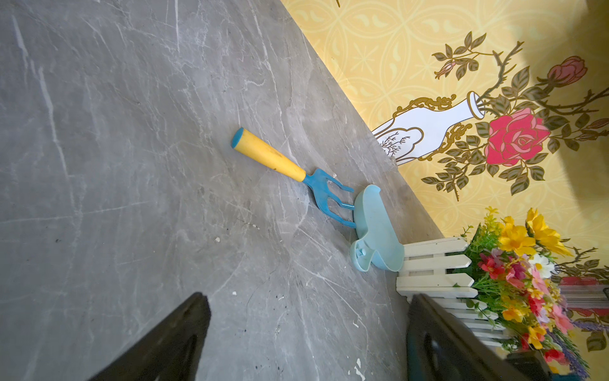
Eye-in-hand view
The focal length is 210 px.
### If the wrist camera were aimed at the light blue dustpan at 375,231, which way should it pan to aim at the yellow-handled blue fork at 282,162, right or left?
left

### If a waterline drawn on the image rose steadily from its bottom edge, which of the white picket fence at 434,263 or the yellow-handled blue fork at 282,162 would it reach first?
the white picket fence

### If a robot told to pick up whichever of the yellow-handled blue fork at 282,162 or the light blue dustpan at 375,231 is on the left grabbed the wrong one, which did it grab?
the light blue dustpan

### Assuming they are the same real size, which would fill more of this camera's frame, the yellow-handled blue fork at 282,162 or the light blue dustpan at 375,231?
the yellow-handled blue fork

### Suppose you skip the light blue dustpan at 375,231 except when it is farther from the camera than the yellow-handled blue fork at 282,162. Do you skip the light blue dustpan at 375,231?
no

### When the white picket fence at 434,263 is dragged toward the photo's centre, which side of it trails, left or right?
right

